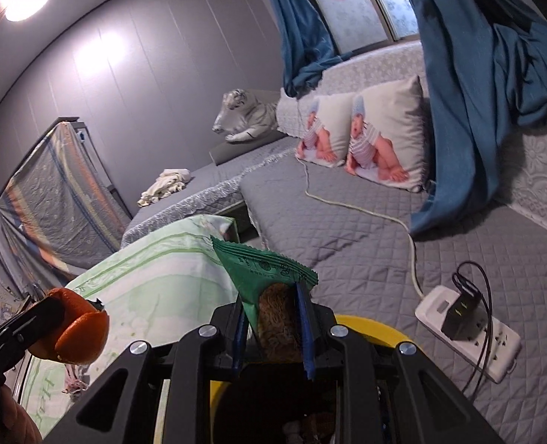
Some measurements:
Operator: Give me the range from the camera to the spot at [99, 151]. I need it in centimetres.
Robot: about 183.5 cm
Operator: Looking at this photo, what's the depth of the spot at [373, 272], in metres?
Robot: about 0.417 m
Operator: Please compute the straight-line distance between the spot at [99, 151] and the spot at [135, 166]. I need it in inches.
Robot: about 19.5 in
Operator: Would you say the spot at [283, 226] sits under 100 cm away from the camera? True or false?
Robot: true
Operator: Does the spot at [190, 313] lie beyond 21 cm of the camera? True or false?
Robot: true
